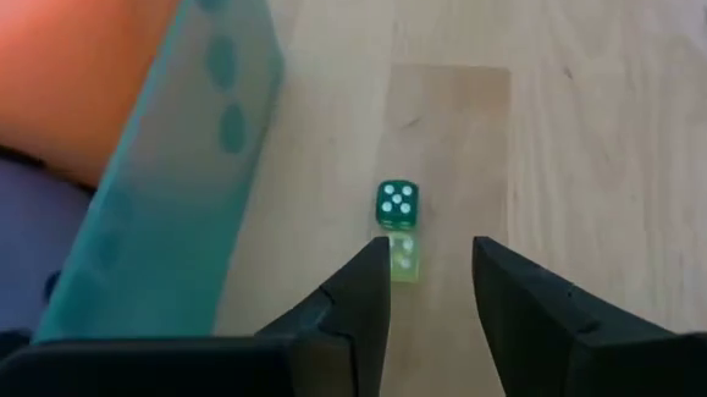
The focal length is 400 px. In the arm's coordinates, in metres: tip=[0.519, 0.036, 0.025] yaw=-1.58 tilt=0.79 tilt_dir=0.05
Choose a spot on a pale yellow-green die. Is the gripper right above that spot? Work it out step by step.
Pale yellow-green die: at (403, 258)
Going straight down, the gripper lands at: (429, 266)
Offset right in the picture ≈ -0.009 m
Offset up in the picture ≈ 0.003 m
Picture right, in the arm's axes = (cos(yaw), sin(yaw)) = (cos(-1.58), sin(-1.58)) = (-0.009, -1.000)
Picture up, in the arm's axes = (-sin(yaw), cos(yaw)) = (1.000, -0.009)
Move = offset right * picture right + offset up * picture up = -0.009 * (-0.009, -1.000) + 0.003 * (1.000, -0.009) = (0.003, 0.009) m
Goal = tip + move = (0.519, 0.036) + (0.003, 0.009) = (0.522, 0.045) m
Length of the move = sqrt(0.003^2 + 0.009^2) = 0.009 m
Lined up (within 0.02 m)? 0.009 < 0.02, so yes
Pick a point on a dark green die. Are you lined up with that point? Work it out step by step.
Dark green die: at (397, 203)
Going straight down, the gripper lands at: (429, 266)
Offset right in the picture ≈ -0.010 m
Offset up in the picture ≈ 0.019 m
Picture right, in the arm's axes = (cos(yaw), sin(yaw)) = (cos(-1.58), sin(-1.58)) = (-0.009, -1.000)
Picture up, in the arm's axes = (-sin(yaw), cos(yaw)) = (1.000, -0.009)
Move = offset right * picture right + offset up * picture up = -0.010 * (-0.009, -1.000) + 0.019 * (1.000, -0.009) = (0.019, 0.010) m
Goal = tip + move = (0.519, 0.036) + (0.019, 0.010) = (0.538, 0.046) m
Length of the move = sqrt(0.019^2 + 0.010^2) = 0.021 m
Lined up (within 0.02 m)? 0.021 >= 0.02, so no
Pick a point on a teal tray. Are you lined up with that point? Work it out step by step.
Teal tray: at (184, 203)
Going straight down, the gripper lands at: (429, 266)
Offset right in the picture ≈ -0.064 m
Offset up in the picture ≈ 0.009 m
Picture right, in the arm's axes = (cos(yaw), sin(yaw)) = (cos(-1.58), sin(-1.58)) = (-0.009, -1.000)
Picture up, in the arm's axes = (-sin(yaw), cos(yaw)) = (1.000, -0.009)
Move = offset right * picture right + offset up * picture up = -0.064 * (-0.009, -1.000) + 0.009 * (1.000, -0.009) = (0.010, 0.064) m
Goal = tip + move = (0.519, 0.036) + (0.010, 0.064) = (0.529, 0.100) m
Length of the move = sqrt(0.010^2 + 0.064^2) = 0.065 m
Lined up (within 0.02 m)? 0.065 >= 0.02, so no
